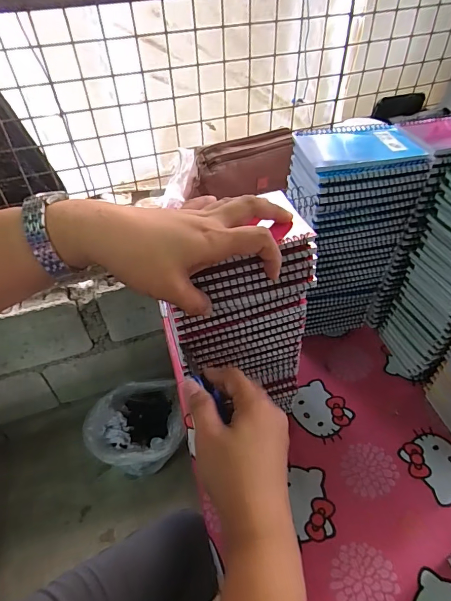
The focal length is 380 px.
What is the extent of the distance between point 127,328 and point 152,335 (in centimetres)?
7.8

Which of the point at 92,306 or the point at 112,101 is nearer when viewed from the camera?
the point at 112,101

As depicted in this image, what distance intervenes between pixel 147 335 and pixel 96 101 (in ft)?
2.054

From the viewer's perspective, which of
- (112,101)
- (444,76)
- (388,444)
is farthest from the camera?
(444,76)

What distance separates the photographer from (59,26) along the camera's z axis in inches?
24.94

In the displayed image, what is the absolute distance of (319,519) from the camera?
1.379 ft

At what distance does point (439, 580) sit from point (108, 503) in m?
0.957

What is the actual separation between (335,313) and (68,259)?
0.420 metres

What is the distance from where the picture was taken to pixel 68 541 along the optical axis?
1.029 m

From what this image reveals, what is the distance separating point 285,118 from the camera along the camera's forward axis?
2.842 feet

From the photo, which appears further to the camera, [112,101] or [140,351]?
[140,351]

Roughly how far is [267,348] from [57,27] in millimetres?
651

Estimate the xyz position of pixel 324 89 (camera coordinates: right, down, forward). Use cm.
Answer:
(22.7, -48.2, 86.4)

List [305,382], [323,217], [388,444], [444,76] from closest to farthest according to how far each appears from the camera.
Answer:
[323,217] → [388,444] → [305,382] → [444,76]

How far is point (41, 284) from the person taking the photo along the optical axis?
0.881 feet

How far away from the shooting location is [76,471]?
1.153 metres

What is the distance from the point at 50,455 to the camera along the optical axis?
46.22 inches

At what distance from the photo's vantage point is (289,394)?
0.459 m

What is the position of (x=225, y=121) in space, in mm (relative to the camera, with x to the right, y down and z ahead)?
(1, -398, 840)

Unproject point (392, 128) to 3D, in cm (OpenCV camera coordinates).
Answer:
(20.0, -20.5, 45.1)

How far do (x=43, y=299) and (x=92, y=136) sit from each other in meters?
0.423

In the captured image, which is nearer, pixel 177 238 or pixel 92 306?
pixel 177 238

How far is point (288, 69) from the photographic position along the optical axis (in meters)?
0.802
